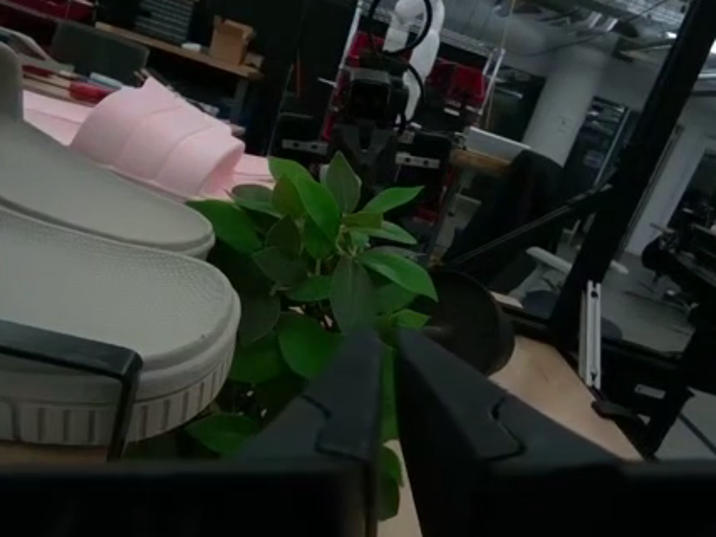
What is the distance between the camera and point <497, 17>?
A) 1.0m B) 4.8m C) 2.8m D) 1.7m
=> B) 4.8m
I want to know how far point <67, 44> is from the camera.
A) 12.9m B) 4.7m C) 2.8m D) 7.8m
=> C) 2.8m
How far from point <497, 17> is point <2, 67>?
A) 5.2m B) 2.5m C) 11.0m
=> A) 5.2m
How much extra depth does point <591, 42> have over point <2, 67>?
A) 2.5m B) 4.5m
=> B) 4.5m
camera to point <86, 42> distance pls
A) 4.7m B) 2.8m
=> B) 2.8m
Could you estimate how far point <653, 391> is from the camera?
A) 0.8m B) 0.5m
=> A) 0.8m
